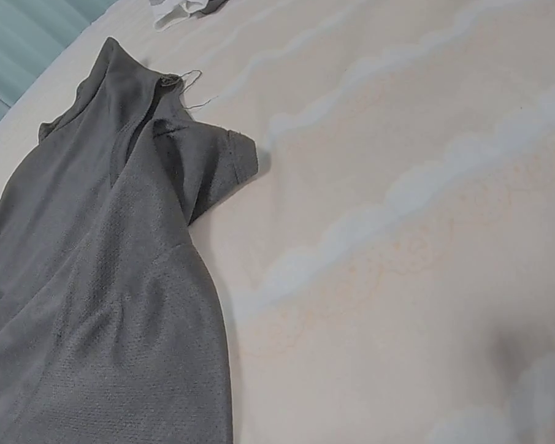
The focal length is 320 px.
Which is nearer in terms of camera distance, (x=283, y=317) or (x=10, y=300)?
(x=283, y=317)

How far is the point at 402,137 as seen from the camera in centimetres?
14.3

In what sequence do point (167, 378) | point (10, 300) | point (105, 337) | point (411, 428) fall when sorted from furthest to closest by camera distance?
point (10, 300) → point (105, 337) → point (167, 378) → point (411, 428)

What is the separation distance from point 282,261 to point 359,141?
0.213 feet

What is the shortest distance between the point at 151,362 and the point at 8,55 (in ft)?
5.825

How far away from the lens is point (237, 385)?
0.105 metres

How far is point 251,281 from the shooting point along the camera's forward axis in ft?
0.423

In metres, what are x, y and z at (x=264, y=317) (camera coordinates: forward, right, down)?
(0.117, -0.004, 0.035)

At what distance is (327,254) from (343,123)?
0.071 metres

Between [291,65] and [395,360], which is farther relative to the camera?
[291,65]

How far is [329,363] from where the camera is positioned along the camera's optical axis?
0.100 metres

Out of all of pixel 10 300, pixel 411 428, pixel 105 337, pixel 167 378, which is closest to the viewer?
pixel 411 428

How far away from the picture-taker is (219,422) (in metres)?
0.096

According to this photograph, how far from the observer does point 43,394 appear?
11.8 centimetres

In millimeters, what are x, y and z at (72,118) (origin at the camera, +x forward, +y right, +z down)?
(321, -224, -135)

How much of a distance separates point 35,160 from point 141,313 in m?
0.305

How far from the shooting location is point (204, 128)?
178 millimetres

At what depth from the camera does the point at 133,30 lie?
491 millimetres

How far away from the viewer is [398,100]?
0.512 feet

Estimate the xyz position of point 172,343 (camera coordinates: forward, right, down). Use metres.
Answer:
(0.120, -0.042, 0.049)

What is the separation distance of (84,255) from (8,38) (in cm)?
169.0

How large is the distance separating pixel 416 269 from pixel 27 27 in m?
1.765
